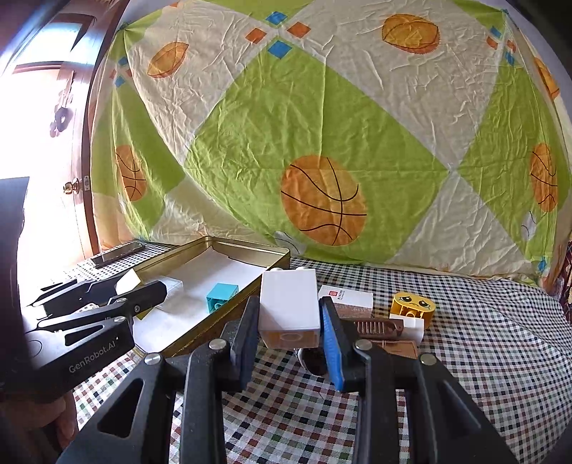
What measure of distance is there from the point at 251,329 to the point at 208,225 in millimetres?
432

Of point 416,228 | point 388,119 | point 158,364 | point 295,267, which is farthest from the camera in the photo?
point 295,267

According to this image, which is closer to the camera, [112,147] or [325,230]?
[325,230]

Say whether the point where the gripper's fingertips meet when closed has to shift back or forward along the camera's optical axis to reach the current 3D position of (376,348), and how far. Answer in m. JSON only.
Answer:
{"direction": "back", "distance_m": 0.057}

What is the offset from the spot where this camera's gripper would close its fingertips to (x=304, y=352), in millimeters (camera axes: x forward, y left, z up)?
(54, -13, -60)

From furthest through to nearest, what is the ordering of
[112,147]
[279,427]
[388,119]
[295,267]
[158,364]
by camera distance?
[112,147]
[295,267]
[388,119]
[279,427]
[158,364]

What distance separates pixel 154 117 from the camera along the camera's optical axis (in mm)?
400

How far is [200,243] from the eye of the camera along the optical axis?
0.43m

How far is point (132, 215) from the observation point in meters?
0.51

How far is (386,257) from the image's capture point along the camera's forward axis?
0.39 meters

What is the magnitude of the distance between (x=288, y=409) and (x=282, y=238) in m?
0.33

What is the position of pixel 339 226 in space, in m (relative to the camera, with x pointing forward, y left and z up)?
(0.382, -0.090, 0.034)

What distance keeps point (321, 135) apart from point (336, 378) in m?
0.36

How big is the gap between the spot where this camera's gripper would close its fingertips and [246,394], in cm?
11.2

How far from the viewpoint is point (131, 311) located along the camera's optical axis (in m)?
0.12

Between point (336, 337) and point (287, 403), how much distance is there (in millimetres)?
128

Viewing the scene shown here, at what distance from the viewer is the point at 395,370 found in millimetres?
65

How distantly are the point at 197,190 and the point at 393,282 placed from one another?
0.45 metres

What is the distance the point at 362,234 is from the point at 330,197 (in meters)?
0.09

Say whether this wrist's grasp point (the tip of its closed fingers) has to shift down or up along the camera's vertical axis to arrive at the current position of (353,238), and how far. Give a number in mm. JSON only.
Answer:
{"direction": "up", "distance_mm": 48}

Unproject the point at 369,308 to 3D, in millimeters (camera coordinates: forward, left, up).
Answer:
(257, -103, -80)

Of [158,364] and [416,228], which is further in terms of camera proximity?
[416,228]

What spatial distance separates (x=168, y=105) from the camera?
1.243 ft

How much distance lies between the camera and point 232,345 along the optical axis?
78mm

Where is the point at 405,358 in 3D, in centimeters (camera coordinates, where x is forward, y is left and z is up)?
(7.0, -4.7, -4.5)

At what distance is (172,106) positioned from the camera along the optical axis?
1.243 ft

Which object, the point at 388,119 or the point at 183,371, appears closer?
the point at 183,371
